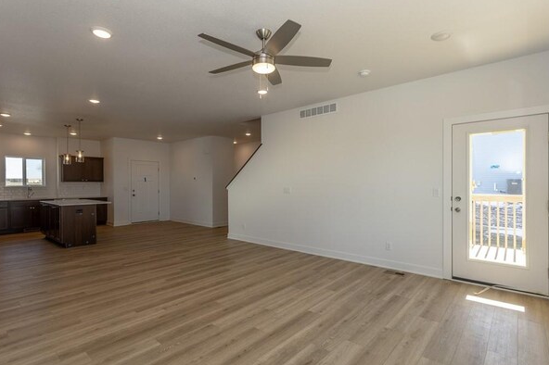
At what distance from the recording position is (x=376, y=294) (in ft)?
11.2

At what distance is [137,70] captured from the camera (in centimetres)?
374

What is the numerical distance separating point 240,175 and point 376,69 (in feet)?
12.9

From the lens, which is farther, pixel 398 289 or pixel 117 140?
pixel 117 140

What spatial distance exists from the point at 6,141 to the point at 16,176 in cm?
99

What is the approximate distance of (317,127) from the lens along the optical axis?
17.6 feet

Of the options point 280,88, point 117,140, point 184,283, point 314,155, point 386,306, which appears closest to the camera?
point 386,306

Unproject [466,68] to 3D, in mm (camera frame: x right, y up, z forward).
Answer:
(2500, 1493, 3714)

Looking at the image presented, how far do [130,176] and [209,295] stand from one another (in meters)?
7.24

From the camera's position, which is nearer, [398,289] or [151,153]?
[398,289]

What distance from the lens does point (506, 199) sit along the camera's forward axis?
353cm

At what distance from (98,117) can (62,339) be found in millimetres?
5110

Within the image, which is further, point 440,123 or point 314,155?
point 314,155

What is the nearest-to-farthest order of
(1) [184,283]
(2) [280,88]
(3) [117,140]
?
(1) [184,283], (2) [280,88], (3) [117,140]

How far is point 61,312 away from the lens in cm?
294

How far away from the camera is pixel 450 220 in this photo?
3897mm

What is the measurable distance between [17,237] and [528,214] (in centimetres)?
1025

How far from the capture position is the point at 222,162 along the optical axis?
9101mm

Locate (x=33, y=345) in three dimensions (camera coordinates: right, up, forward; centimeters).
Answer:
(-201, -136, 236)

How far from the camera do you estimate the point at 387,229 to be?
4.46 m

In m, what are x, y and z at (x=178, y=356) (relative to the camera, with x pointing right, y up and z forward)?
(-0.75, -1.36, 2.20)

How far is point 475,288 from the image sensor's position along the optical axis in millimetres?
3563

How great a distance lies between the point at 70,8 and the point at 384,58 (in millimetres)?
3210
